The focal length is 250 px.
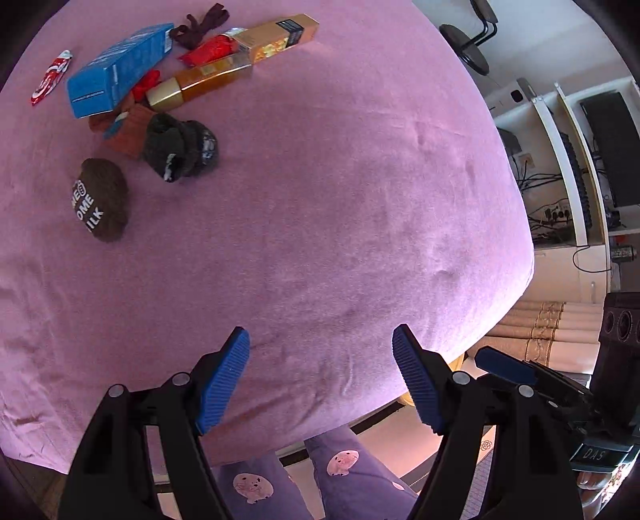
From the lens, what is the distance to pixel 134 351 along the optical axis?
16.5 centimetres

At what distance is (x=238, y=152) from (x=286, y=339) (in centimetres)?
17.9

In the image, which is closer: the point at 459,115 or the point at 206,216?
the point at 206,216

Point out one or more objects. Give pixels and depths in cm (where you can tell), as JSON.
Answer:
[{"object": "amber bottle", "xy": [199, 81], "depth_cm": 17.0}, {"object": "dark sock ball", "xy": [179, 148], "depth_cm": 14.9}, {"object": "gold box", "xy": [275, 38]}, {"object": "pink bed", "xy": [339, 180], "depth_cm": 23.9}, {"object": "brown sock ball", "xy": [102, 199]}, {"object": "blue carton", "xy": [116, 71]}]

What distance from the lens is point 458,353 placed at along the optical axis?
303mm

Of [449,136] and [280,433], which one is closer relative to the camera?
[280,433]

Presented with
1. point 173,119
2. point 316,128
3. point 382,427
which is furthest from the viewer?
point 382,427

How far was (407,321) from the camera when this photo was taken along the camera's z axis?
0.256 meters

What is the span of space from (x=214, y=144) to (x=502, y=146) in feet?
1.913

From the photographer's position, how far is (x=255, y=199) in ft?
0.690

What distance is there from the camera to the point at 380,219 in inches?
9.94

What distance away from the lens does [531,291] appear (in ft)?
2.691

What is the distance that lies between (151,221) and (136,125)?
91 millimetres

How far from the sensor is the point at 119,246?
16.5 centimetres

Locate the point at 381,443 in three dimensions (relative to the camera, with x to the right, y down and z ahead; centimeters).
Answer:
(20.2, 59.8, 66.2)

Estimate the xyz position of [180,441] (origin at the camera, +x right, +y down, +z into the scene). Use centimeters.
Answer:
(-3.7, 4.6, 4.5)

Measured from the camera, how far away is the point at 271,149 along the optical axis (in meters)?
0.216

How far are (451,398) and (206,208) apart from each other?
216mm
